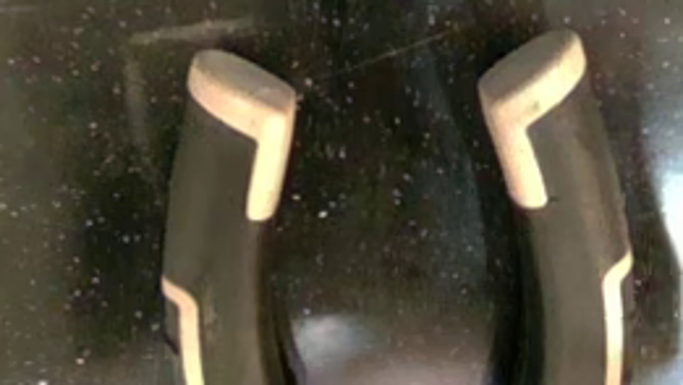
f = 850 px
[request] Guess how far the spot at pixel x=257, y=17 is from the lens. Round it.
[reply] It's roughly 10 centimetres from the lens.
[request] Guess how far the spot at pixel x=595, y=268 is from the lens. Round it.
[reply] It's roughly 10 centimetres from the lens.
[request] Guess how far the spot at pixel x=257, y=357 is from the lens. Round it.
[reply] It's roughly 10 centimetres from the lens.
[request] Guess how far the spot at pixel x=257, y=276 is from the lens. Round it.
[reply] It's roughly 10 centimetres from the lens.
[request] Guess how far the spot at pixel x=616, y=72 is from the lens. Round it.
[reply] It's roughly 10 centimetres from the lens.
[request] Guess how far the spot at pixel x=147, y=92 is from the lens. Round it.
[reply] It's roughly 10 centimetres from the lens.
